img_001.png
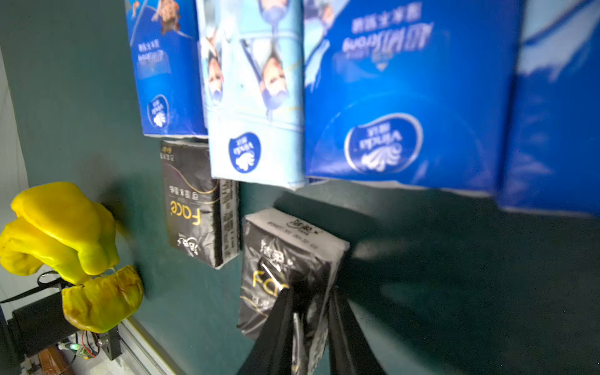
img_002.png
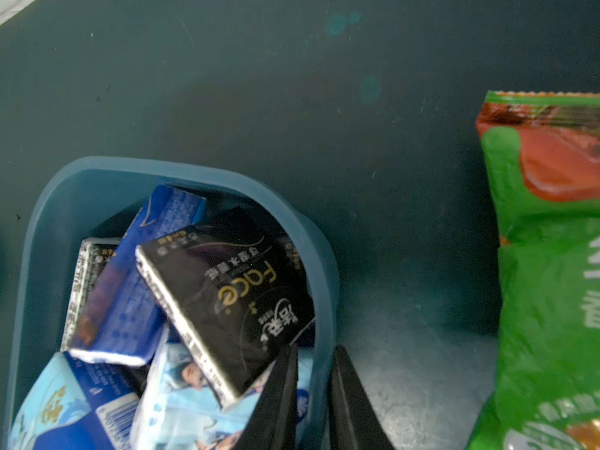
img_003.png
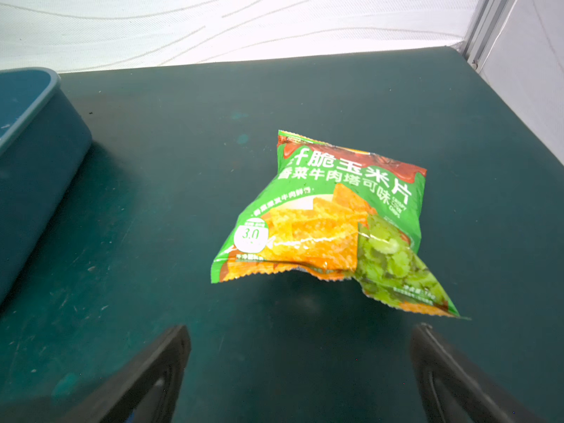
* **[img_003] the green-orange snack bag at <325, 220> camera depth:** 129 mm
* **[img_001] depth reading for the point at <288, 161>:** 72 mm
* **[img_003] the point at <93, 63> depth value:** 399 mm
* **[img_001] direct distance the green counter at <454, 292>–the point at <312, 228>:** 58 mm
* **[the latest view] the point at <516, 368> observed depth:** 133 mm
